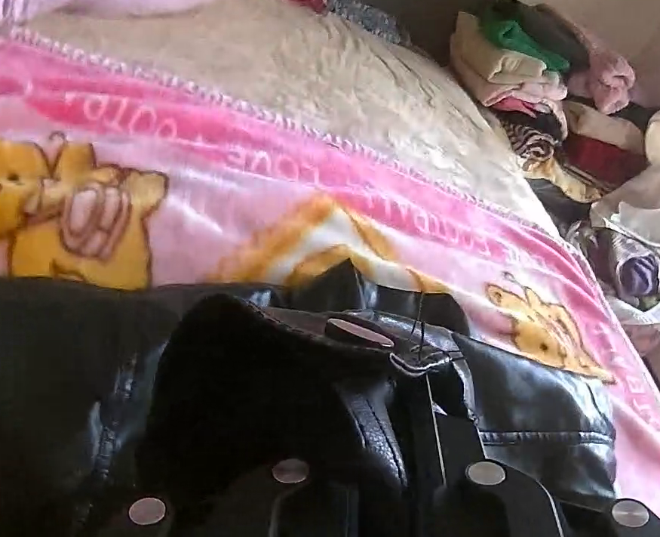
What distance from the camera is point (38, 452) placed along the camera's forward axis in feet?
0.599

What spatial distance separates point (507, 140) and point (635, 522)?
163.4cm

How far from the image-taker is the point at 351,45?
122.4cm

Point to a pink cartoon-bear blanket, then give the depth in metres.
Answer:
(207,152), 0.470 metres

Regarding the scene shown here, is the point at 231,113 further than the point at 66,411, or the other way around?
the point at 231,113

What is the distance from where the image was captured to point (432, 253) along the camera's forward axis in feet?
1.847

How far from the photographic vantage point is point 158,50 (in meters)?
0.649

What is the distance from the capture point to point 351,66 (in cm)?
106.9

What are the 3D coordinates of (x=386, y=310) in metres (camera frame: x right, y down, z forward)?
(0.051, 0.038, 0.423)

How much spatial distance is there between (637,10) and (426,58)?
1.426 meters

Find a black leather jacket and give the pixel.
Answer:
[538, 402]

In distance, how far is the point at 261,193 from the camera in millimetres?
463

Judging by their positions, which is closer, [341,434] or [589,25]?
[341,434]

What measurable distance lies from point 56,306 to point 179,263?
0.126m

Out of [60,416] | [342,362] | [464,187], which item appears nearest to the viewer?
[342,362]

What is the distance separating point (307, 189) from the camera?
50.5 cm

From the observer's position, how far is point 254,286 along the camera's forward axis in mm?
341

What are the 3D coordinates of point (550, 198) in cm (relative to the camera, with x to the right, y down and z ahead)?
(82.7, -27.0, 160.8)

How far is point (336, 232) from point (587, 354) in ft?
1.350
